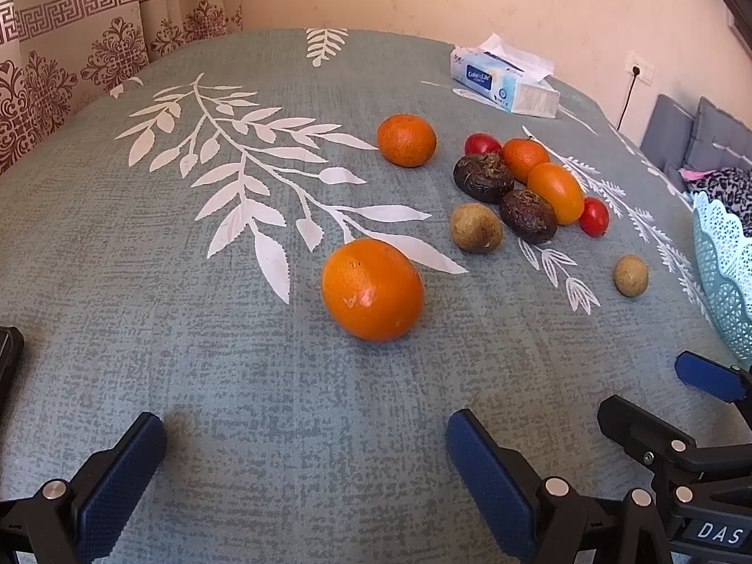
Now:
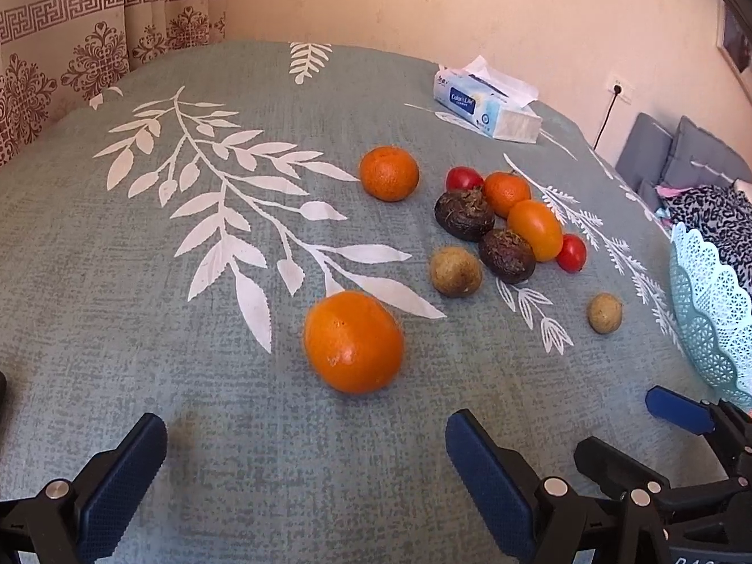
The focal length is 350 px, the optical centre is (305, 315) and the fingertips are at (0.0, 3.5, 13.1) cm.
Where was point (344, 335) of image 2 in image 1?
[361, 275]
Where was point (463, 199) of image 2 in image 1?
[481, 162]
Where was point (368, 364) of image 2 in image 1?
[386, 307]
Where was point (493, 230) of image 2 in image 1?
[513, 191]
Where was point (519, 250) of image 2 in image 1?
[539, 209]
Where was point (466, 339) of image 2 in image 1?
[490, 293]
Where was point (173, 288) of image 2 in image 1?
[193, 248]
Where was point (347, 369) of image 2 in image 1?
[365, 311]
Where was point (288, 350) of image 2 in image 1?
[306, 300]
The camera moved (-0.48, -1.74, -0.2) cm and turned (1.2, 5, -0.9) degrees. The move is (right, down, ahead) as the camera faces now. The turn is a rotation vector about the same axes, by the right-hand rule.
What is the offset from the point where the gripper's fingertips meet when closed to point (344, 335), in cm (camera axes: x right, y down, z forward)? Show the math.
Same point in image 1: (361, 275)
Lens distortion: small
Without the rotation = (361, 275) rotated by (-1.2, -5, 0.9) degrees = (330, 283)
Shift in y = 283 - 335 = -52 px
Pixels from centre = 283 - 315 = -32 px
Depth = (focal length * move down - pixels from centre * move ahead) / shift = (350 * (-1.74) - (-32) * (-0.2)) / (-52) = (-609 - 6.4) / (-52) = -615.4 / (-52) = 11.8 cm
Right of the camera = (x - centre x) * depth / focal length = (344 - 305) * 11.8 / 350 = 1.3 cm
Down from the camera = (y - centre y) * depth / focal length = (335 - 315) * 11.8 / 350 = 0.7 cm
Offset = (right, down, depth) - fingertips = (1.3, 0.7, 11.8) - (0.0, 3.5, 13.1) = (1.3, -2.8, -1.3) cm
Would closing now pinch that exact spot? no
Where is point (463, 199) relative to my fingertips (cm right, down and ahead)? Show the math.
Same point in image 1: (481, 162)
Lens distortion: too large to triangulate
Depth ≈ 19.7 cm
Right of the camera ≈ 10.0 cm
Down from the camera ≈ -7.3 cm
Offset = (right, down, depth) - fingertips = (10.0, -7.3, 19.7) - (0.0, 3.5, 13.1) = (10.0, -10.8, 6.6) cm
Would closing now pinch that exact spot? no
